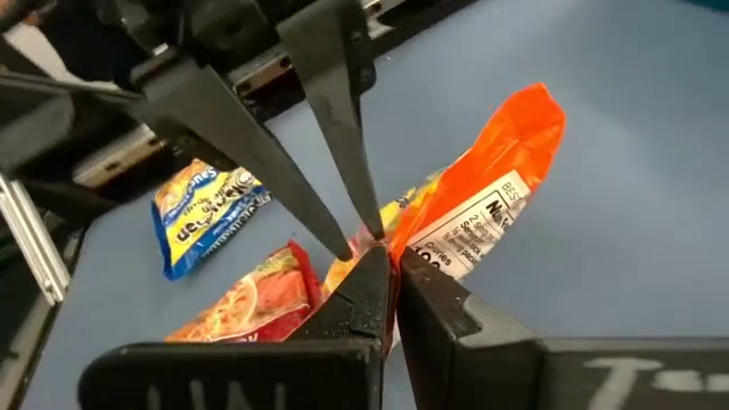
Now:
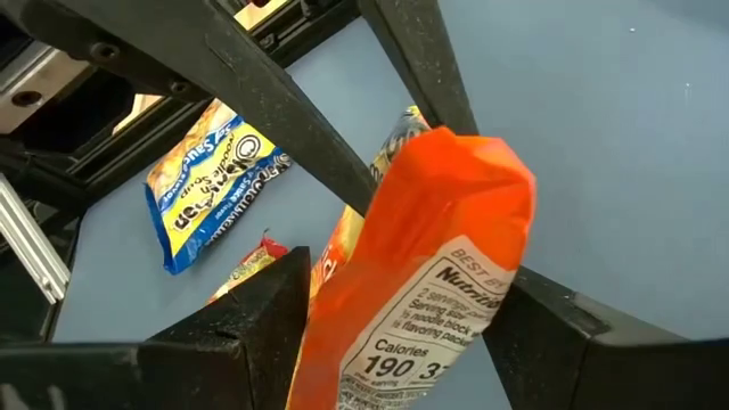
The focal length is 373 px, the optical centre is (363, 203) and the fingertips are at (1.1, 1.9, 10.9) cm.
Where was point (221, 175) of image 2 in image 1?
[220, 198]
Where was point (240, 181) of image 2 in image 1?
[237, 204]
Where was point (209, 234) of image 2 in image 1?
[205, 247]
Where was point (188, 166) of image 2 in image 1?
[193, 188]
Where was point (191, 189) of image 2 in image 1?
[194, 208]
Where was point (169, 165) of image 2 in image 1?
[175, 186]
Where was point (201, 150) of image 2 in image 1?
[205, 176]
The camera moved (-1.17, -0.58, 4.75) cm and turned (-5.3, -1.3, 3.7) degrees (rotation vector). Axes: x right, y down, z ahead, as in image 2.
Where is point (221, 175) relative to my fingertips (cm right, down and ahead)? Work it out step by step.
Same point in image 1: (220, 198)
Lens distortion: small
With the camera's turn undone = (220, 198) rotated by (5.3, 1.3, -3.7) degrees = (228, 173)
Shift in x = 228 - 221 = 7 px, too small to triangulate
Depth: about 27.1 cm
Right of the camera = (x - centre x) * depth / focal length = (221 - 363) * 27.1 / 373 = -10.3 cm
Down from the camera = (y - centre y) * depth / focal length = (175 - 203) * 27.1 / 373 = -2.0 cm
From the fingertips = (right, down, depth) - fingertips = (-10.3, -2.0, 27.1) - (1.1, 1.9, 10.9) = (-11.4, -3.9, 16.2) cm
If I closed now, would that point be between the fingertips? no
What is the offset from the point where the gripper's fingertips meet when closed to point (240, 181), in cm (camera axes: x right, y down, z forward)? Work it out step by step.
Same point in image 1: (237, 204)
Lens distortion: small
With the camera's turn undone = (237, 204) rotated by (5.3, 1.3, -3.7) degrees = (245, 177)
Shift in x = 245 - 240 = 5 px, too small to triangulate
Depth: about 26.6 cm
Right of the camera = (x - centre x) * depth / focal length = (240 - 363) * 26.6 / 373 = -8.8 cm
Down from the camera = (y - centre y) * depth / focal length = (181 - 203) * 26.6 / 373 = -1.6 cm
From the fingertips = (right, down, depth) - fingertips = (-8.8, -1.6, 26.6) - (1.1, 1.9, 10.9) = (-9.9, -3.5, 15.7) cm
If I closed now, would that point be between the fingertips? no
